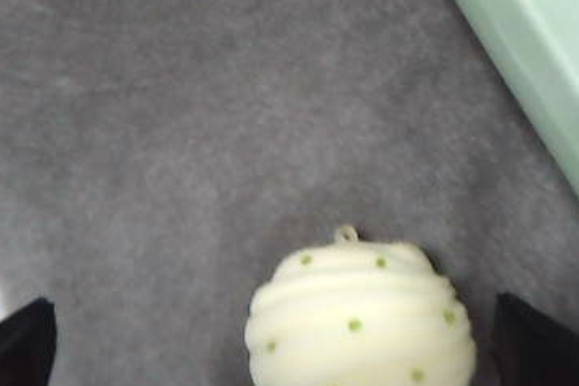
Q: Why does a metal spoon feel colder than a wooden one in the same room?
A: Metal conducts heat away from your hand faster than wood does.
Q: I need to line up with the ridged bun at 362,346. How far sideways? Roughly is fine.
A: 2 cm to the right
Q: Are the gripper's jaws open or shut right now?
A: Open
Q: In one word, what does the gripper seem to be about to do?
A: Grasping
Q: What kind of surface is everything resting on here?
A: A mottled grey surface
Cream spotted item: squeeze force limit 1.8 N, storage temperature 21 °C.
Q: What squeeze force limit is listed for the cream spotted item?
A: The squeeze force limit listed is 1.8 N.
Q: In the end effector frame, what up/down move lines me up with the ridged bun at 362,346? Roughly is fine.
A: 3 cm down
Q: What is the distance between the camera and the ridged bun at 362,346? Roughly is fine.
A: 17 cm
